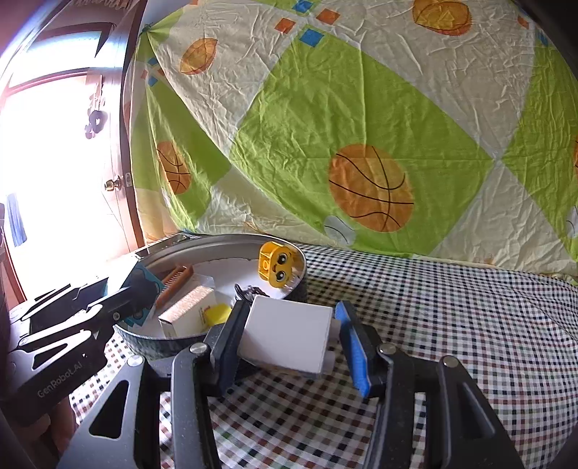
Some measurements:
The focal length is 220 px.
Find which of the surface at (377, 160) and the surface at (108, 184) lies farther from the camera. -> surface at (108, 184)
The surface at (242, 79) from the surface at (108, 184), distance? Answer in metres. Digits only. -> 0.654
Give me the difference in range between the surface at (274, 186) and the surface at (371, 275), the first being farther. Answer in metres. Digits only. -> 0.103
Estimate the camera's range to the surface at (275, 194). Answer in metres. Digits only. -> 0.459
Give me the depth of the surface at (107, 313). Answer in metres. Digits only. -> 0.091
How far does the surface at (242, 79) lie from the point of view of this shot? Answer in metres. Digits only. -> 0.359
